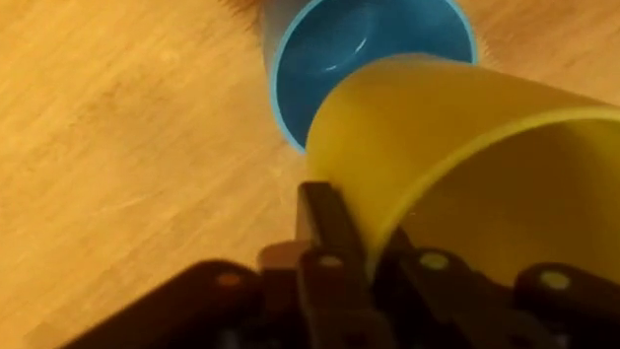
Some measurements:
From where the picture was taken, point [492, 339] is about ten centimetres away.
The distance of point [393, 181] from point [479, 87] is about three centimetres.
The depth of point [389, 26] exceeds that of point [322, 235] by eighteen centimetres.
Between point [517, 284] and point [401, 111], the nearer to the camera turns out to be point [517, 284].
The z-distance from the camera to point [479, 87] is seventeen centimetres.
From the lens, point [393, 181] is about fifteen centimetres away.
